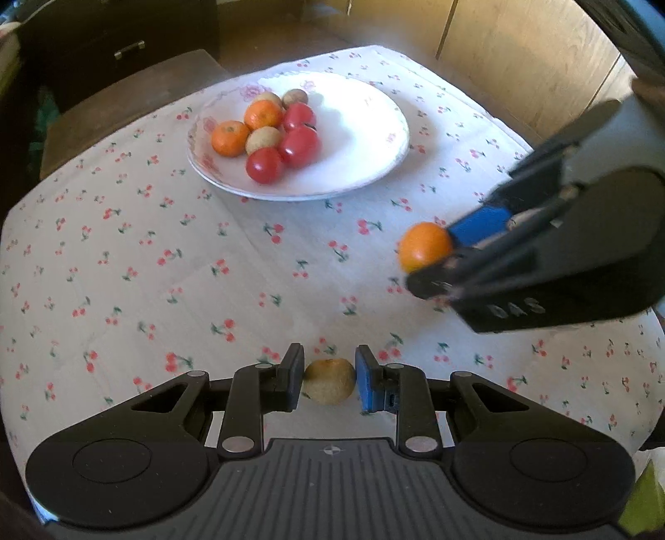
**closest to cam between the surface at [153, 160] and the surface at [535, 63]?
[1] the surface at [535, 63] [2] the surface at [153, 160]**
[2] the surface at [153, 160]

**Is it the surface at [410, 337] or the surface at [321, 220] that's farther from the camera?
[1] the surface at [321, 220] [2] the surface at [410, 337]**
[1] the surface at [321, 220]

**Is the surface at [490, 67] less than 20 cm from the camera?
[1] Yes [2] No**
[2] No

